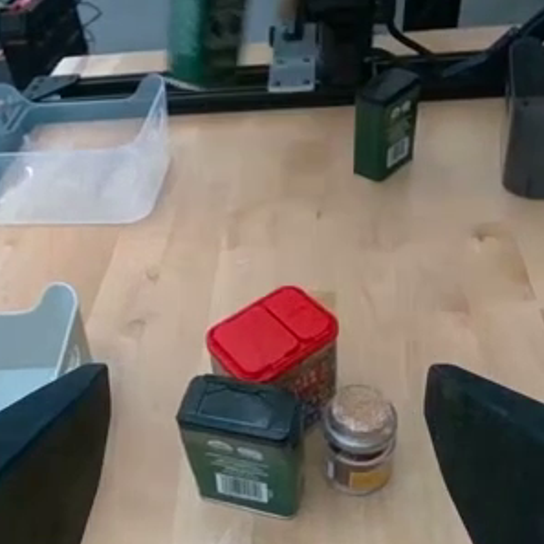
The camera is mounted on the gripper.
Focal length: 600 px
The camera's distance to the round jar at x=359, y=420 comes out to 12 inches.
